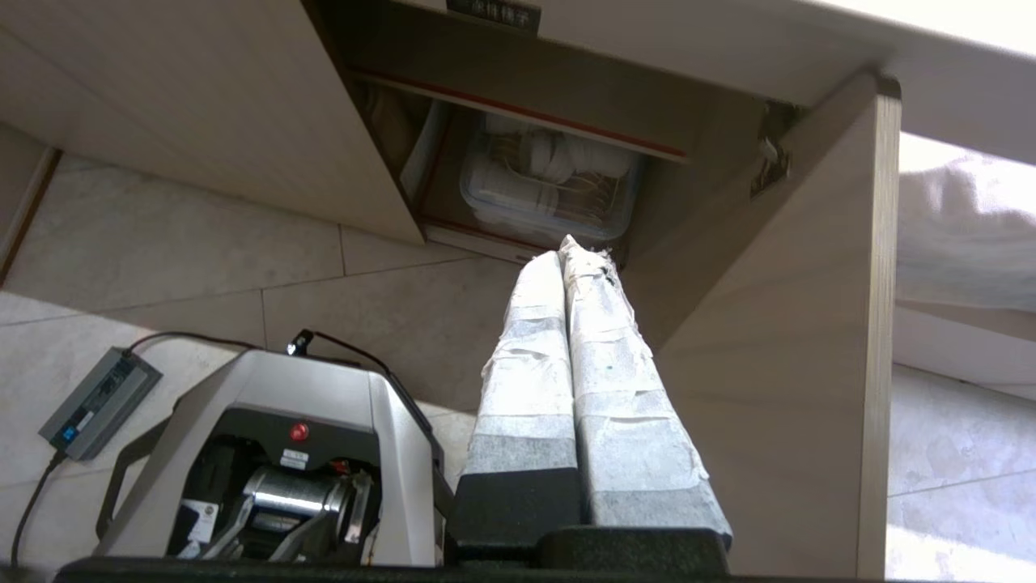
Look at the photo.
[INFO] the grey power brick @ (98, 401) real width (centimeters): 11.3
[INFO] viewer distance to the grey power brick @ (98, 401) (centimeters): 105.5
